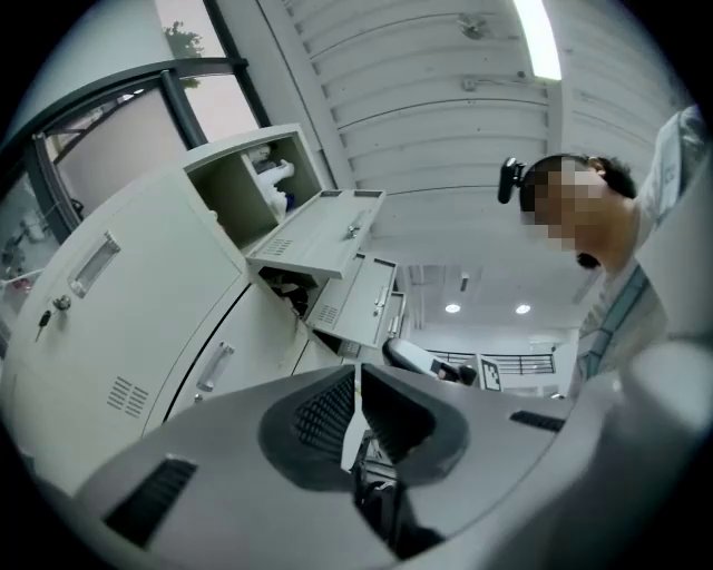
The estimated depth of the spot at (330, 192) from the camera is 1.9 ft.
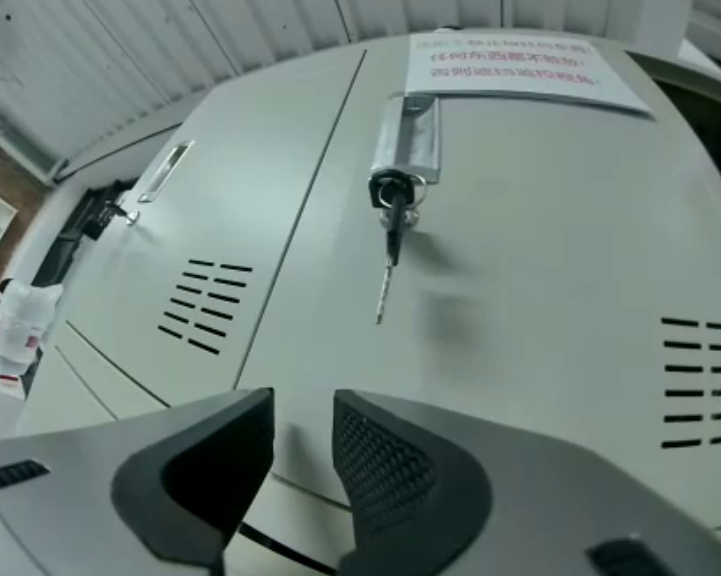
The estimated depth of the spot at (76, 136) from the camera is 5.6 ft.
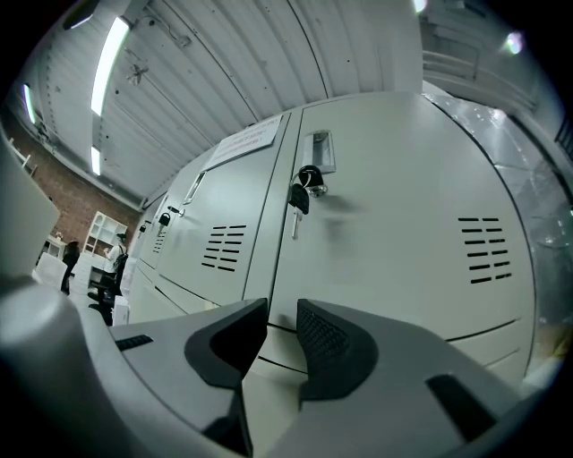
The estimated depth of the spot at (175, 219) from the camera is 0.9 ft.
